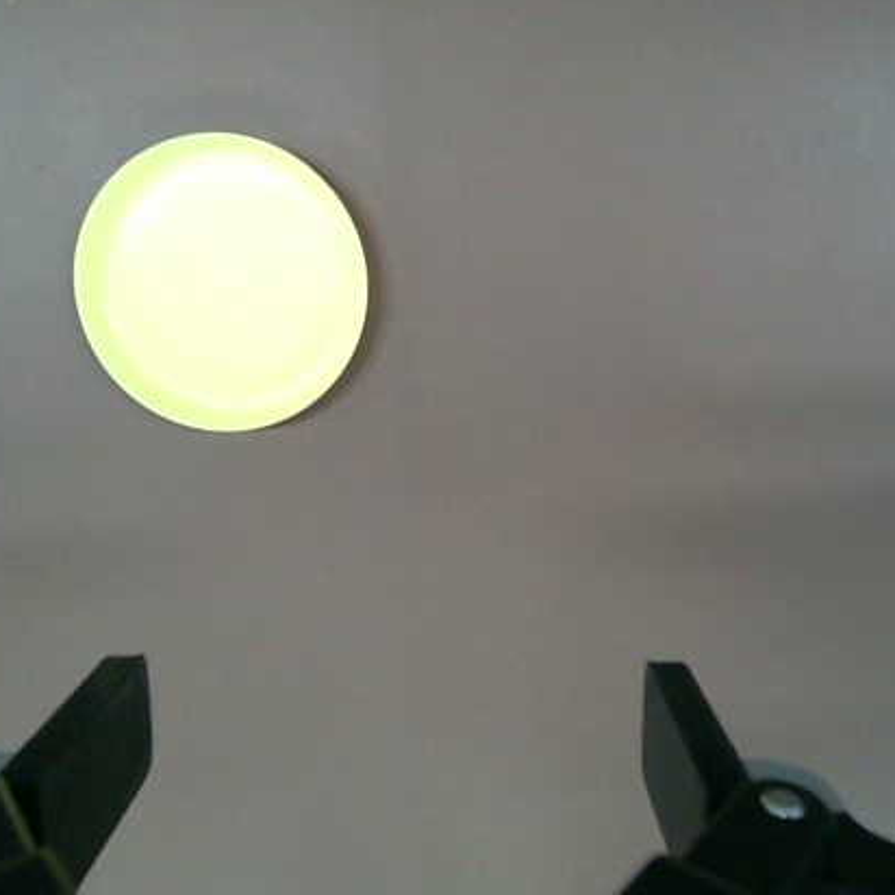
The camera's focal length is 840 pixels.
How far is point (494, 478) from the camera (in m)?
0.537
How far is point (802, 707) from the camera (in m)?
0.547
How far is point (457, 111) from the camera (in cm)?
51.1
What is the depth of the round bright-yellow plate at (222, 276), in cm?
51.9
